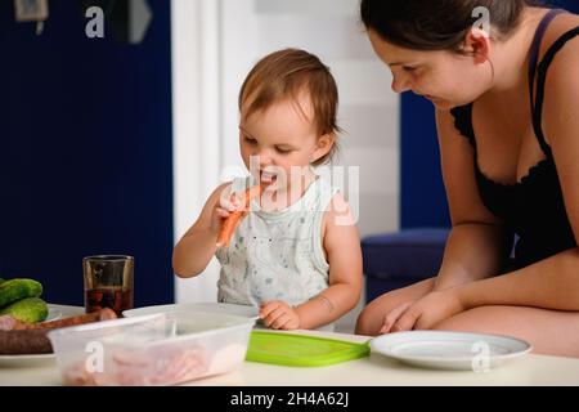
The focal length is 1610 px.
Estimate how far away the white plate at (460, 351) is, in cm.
210.0
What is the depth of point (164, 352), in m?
1.951
